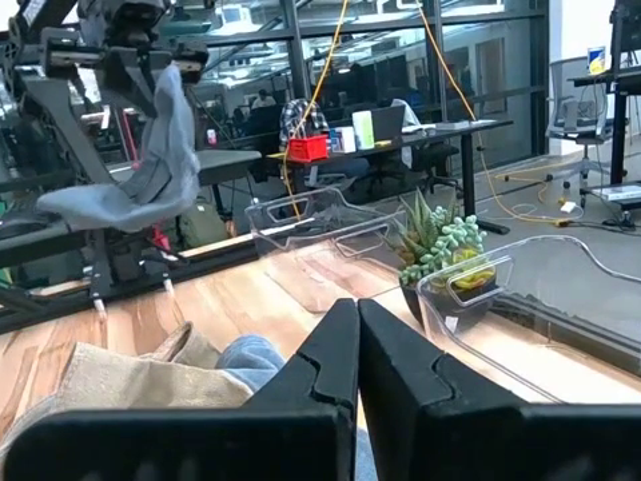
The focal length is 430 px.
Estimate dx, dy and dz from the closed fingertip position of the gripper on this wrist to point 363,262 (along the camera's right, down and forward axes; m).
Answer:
(0.058, 0.016, 0.580)

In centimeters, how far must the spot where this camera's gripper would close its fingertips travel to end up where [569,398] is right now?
31.6

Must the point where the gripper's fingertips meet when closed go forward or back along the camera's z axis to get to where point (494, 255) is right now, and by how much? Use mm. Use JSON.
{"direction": "forward", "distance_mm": 322}

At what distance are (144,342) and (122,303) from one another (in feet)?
0.570

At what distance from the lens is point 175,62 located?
0.547 m

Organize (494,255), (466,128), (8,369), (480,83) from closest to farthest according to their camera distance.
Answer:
1. (494,255)
2. (8,369)
3. (466,128)
4. (480,83)

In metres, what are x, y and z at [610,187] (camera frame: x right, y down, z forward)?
(2.307, -0.420, 3.413)

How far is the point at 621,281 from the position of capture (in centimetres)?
229.3

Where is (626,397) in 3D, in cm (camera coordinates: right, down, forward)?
(23.8, 12.2, 33.3)

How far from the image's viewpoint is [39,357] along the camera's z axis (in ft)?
1.799

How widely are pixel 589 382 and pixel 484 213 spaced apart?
358.5 cm

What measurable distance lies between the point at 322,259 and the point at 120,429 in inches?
27.42

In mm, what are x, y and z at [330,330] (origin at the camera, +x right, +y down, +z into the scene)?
(2, 18, 84)

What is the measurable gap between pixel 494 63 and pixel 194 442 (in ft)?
17.203

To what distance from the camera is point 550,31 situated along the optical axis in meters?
4.575

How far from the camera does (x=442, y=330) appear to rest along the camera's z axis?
1.491 ft

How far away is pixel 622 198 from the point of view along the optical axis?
10.308ft

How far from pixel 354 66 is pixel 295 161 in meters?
1.900

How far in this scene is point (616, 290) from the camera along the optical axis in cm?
220.8

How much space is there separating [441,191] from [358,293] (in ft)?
11.924

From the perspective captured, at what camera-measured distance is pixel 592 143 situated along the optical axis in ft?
11.510

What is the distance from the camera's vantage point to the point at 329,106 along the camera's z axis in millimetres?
4104

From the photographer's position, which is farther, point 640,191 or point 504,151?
point 504,151

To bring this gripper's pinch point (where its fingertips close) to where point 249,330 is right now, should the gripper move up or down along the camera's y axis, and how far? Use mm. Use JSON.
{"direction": "down", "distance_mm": 93}

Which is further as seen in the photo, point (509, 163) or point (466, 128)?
point (509, 163)

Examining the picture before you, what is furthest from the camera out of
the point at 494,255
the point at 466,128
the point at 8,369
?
the point at 466,128

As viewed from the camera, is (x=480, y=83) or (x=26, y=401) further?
(x=480, y=83)
